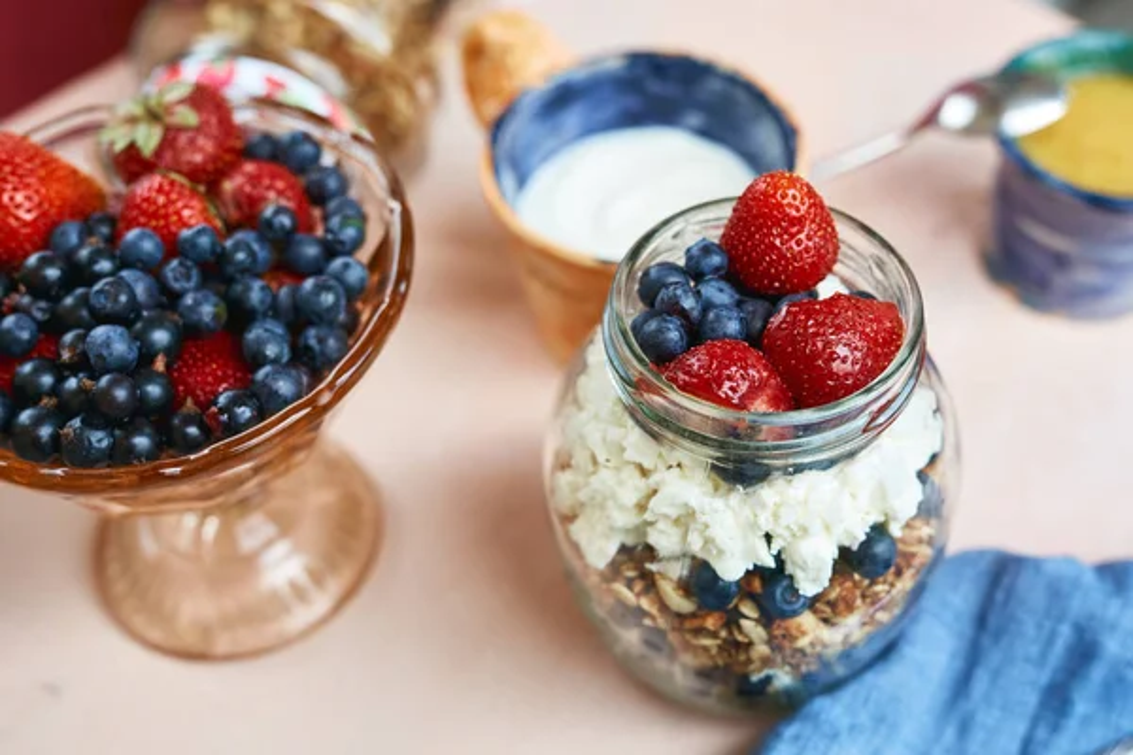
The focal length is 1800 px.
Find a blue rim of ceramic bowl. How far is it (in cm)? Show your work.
Location: (654, 53)
Edges: (522, 91), (790, 110)
Size in pixels = √((790 - 522)² + (110 - 91)²) = 269 px
Real size ≈ 8.0 cm
Depth = focal length · real size / size in pixels = 1800 · 8.0 / 269 = 53.5 cm
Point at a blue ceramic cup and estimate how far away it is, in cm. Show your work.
Location: (603, 112)
Edges: (512, 244), (731, 70)
Size in pixels = √((731 - 512)² + (244 - 70)²) = 280 px
Real size ≈ 8.6 cm
Depth = focal length · real size / size in pixels = 1800 · 8.6 / 280 = 55.3 cm
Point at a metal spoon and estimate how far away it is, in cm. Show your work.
Location: (967, 117)
Edges: (811, 168), (1064, 85)
Size in pixels = √((1064 - 811)² + (168 - 85)²) = 266 px
Real size ≈ 8.4 cm
Depth = focal length · real size / size in pixels = 1800 · 8.4 / 266 = 56.8 cm
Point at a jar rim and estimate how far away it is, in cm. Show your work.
Location: (705, 410)
Edges: (603, 327), (924, 346)
Size in pixels = √((924 - 603)² + (346 - 327)²) = 322 px
Real size ≈ 7.4 cm
Depth = focal length · real size / size in pixels = 1800 · 7.4 / 322 = 41.4 cm
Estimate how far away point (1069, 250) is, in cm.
54.3
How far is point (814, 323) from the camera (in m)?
0.41
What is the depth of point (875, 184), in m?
0.60
